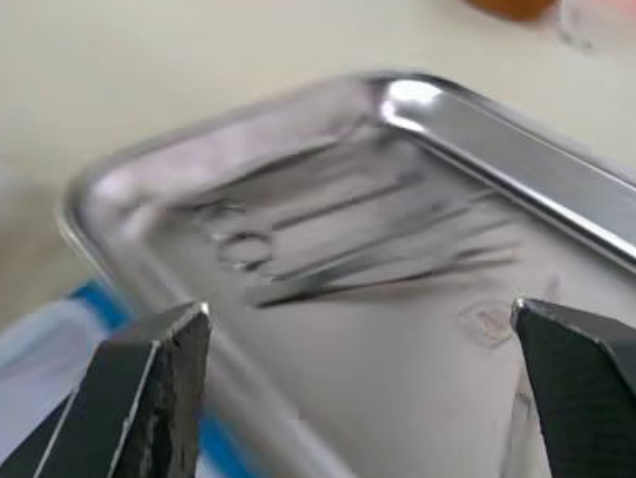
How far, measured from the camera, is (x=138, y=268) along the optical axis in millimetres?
240

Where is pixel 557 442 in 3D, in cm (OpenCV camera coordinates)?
(3.3, 2.8, 8.8)

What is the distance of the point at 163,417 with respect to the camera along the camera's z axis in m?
0.072

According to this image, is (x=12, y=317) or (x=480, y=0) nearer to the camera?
(x=12, y=317)

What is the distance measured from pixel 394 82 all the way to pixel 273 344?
7.15 inches

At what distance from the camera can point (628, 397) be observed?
6.8cm

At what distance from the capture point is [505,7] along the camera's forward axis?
1.628ft

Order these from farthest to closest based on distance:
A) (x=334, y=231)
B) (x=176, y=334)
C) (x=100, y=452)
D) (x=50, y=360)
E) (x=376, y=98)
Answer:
(x=376, y=98) > (x=334, y=231) > (x=50, y=360) > (x=176, y=334) > (x=100, y=452)

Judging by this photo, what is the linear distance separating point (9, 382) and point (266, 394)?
8.2 centimetres

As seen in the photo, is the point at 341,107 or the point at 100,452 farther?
the point at 341,107

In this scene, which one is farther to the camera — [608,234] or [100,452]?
[608,234]

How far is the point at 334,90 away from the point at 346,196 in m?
0.061

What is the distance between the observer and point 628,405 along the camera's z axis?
6.8cm

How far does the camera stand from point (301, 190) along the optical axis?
0.308m

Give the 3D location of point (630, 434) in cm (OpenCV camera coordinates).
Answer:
(3.3, 2.0, 6.8)

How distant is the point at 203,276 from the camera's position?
0.824 feet

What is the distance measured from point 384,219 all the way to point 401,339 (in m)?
0.073

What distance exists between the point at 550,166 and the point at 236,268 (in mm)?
156

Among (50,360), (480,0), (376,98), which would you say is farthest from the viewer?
(480,0)

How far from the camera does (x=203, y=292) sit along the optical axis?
0.243m

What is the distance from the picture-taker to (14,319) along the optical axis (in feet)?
0.762

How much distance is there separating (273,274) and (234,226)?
0.035 meters

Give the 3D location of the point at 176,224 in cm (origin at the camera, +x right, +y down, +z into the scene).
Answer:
(-6.0, -0.6, 27.6)
